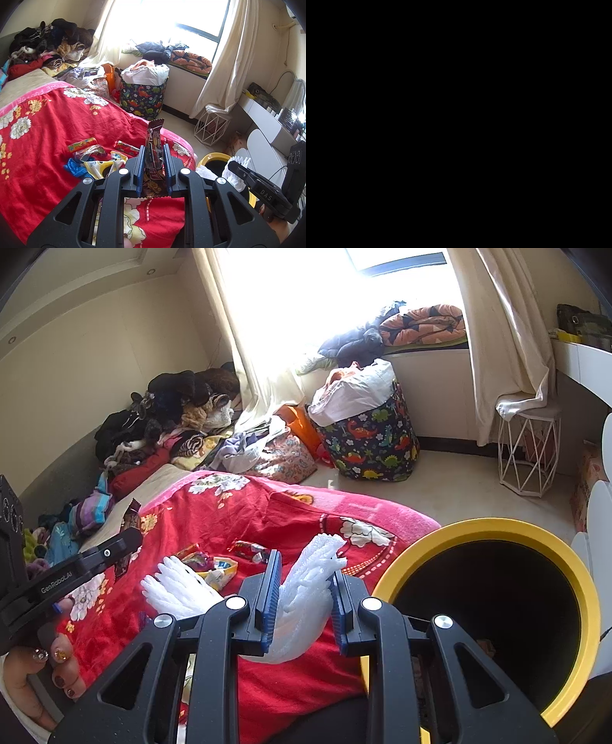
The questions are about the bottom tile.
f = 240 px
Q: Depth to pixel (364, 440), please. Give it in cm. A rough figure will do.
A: I'd estimate 115 centimeters.
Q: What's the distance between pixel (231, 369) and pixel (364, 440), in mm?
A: Close to 1490 millimeters.
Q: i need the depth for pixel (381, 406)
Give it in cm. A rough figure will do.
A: Looks like 104 centimeters.
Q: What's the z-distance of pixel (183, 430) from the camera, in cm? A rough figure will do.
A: 159 centimeters, roughly.
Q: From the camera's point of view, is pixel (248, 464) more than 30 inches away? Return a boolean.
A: true
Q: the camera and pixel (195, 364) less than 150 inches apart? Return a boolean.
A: true
